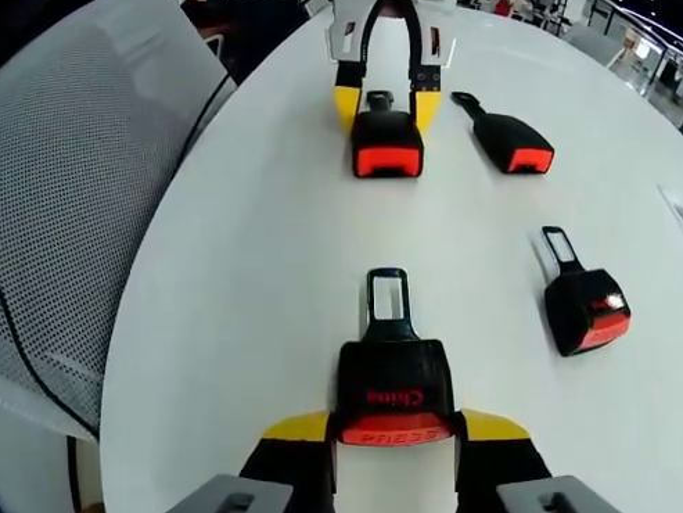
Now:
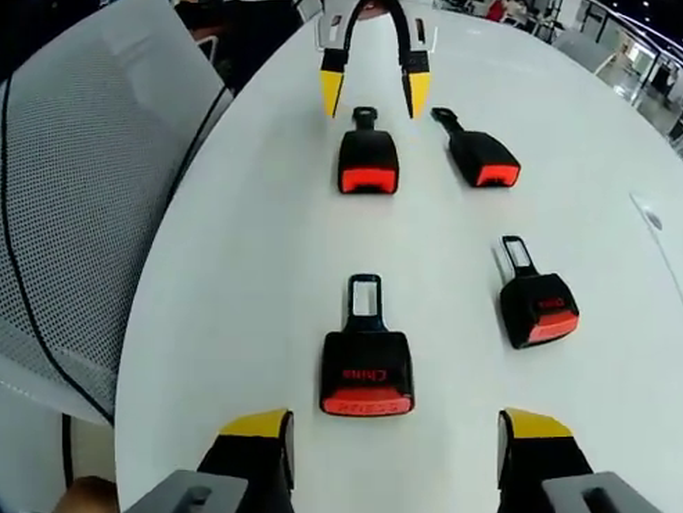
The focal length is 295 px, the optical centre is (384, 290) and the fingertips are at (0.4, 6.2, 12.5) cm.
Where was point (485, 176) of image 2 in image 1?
[517, 161]
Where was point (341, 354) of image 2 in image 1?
[362, 371]
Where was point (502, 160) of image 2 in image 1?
[534, 143]
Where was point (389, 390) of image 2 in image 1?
[426, 413]
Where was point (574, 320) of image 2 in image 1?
[625, 323]
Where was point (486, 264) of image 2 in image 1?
[525, 257]
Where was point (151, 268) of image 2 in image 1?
[142, 262]
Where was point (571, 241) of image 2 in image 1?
[608, 235]
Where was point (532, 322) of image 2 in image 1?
[586, 325]
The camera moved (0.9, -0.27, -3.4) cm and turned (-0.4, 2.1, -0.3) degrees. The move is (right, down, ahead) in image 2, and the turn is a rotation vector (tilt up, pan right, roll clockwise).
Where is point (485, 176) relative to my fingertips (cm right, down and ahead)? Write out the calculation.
Match in image 1: (517, 161)
Lens distortion: too large to triangulate
Depth ≈ 24.1 cm
Right of the camera ≈ 9.1 cm
Down from the camera ≈ -10.2 cm
Offset = (right, down, depth) − fingertips = (9.1, -10.2, 24.1) − (0.4, 6.2, 12.5) = (8.7, -16.4, 11.6) cm
Between the fingers? no
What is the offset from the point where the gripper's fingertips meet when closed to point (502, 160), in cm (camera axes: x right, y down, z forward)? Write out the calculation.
Match in image 1: (534, 143)
Lens distortion: too large to triangulate
Depth ≈ 23.6 cm
Right of the camera ≈ 10.7 cm
Down from the camera ≈ -11.9 cm
Offset = (right, down, depth) − fingertips = (10.7, -11.9, 23.6) − (0.4, 6.2, 12.5) = (10.3, -18.1, 11.1) cm
Between the fingers? no
